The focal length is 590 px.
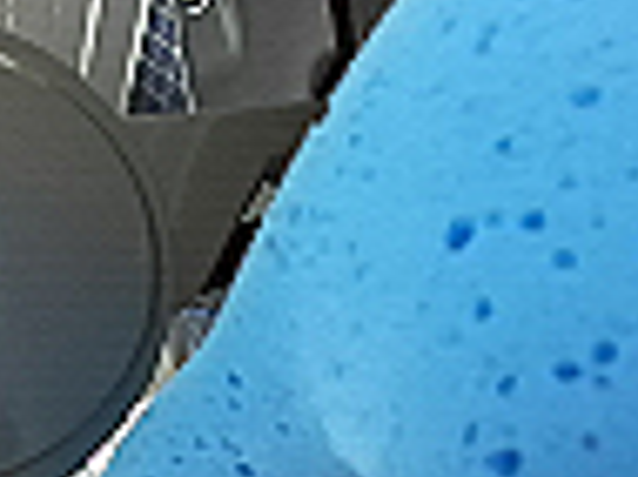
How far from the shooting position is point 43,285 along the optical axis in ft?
0.541

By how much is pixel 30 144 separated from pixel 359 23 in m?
0.489

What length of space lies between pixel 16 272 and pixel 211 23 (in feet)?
1.921

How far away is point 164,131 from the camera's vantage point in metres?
0.267

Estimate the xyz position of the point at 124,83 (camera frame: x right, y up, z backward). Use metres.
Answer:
(-0.401, 0.318, -1.221)

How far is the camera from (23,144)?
16.1 cm

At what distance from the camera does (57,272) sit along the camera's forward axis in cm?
16.7

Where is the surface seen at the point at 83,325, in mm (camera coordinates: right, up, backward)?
(-71, -27, -179)

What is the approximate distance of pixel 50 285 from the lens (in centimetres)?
16.6

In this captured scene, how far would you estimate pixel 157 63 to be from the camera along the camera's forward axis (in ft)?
3.746

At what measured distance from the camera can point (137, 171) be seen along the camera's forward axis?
19.4cm

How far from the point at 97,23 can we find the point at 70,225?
3.681 feet

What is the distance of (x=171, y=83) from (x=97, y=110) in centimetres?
99.3

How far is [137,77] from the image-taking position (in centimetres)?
118.5
